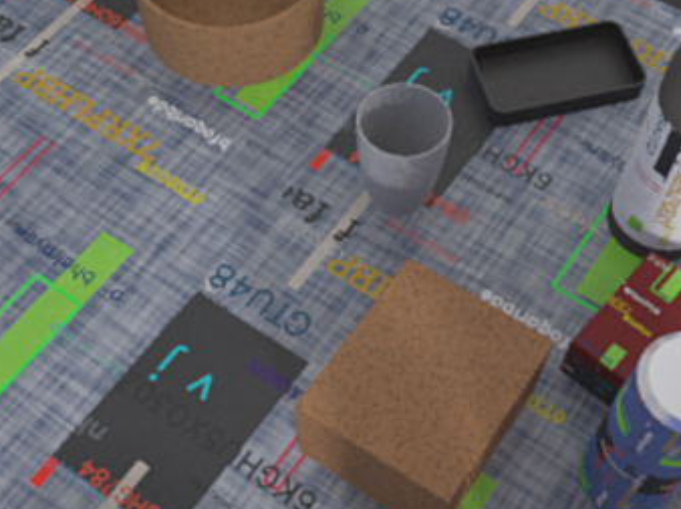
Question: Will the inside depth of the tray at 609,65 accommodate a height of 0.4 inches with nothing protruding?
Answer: yep

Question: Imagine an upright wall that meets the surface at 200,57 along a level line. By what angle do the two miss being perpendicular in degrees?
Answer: roughly 89 deg

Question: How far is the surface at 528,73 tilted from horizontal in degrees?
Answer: roughly 0 deg

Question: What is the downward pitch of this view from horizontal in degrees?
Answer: roughly 58 deg

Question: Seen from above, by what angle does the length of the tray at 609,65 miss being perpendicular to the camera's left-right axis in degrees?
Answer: roughly 75 deg

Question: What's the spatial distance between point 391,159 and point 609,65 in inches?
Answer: roughly 8.8 inches

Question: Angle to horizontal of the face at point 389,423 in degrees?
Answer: roughly 0 deg

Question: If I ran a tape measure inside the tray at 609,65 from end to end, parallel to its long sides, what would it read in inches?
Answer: roughly 4.3 inches

